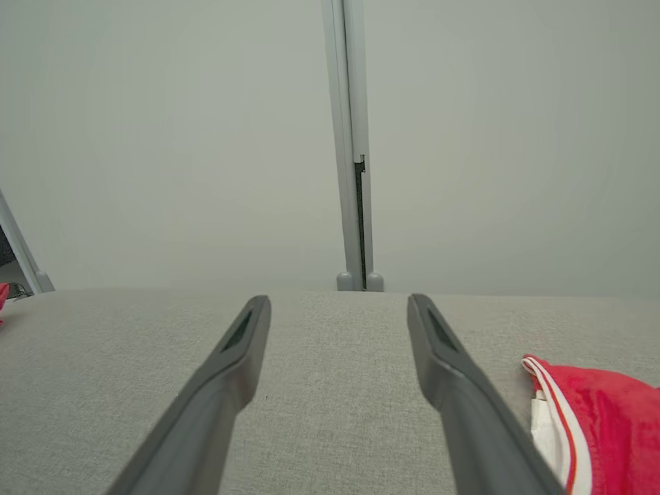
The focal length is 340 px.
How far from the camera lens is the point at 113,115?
0.760m

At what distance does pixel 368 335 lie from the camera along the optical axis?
13.77 inches

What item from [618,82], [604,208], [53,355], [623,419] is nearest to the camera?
[623,419]

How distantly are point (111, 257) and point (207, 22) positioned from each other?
0.654 metres

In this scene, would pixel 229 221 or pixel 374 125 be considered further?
pixel 229 221

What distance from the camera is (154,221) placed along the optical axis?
84.9 centimetres

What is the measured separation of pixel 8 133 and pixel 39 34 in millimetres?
275

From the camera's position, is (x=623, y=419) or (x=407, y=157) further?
(x=407, y=157)

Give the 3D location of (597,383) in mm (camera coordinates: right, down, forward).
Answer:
(200, 102, 248)

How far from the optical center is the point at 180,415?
67 millimetres

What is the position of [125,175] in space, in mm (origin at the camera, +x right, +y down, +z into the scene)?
(-496, -174, 814)

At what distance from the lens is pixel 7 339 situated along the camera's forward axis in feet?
1.368

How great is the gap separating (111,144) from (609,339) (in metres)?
0.975

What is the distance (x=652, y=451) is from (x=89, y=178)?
1.067 metres

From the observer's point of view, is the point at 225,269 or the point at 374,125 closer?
the point at 374,125

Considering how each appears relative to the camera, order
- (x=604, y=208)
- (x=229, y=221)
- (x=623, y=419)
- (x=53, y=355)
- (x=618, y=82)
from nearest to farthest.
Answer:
(x=623, y=419) < (x=53, y=355) < (x=618, y=82) < (x=604, y=208) < (x=229, y=221)

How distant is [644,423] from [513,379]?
0.086 m

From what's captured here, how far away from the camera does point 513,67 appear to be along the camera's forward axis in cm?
57.3

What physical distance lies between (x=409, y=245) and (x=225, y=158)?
44.7 cm

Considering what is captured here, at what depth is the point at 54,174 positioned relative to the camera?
85.1 cm

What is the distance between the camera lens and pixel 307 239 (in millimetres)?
782

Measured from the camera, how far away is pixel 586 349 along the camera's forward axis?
309 mm

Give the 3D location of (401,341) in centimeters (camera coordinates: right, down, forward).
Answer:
(7.1, 9.4, 33.8)
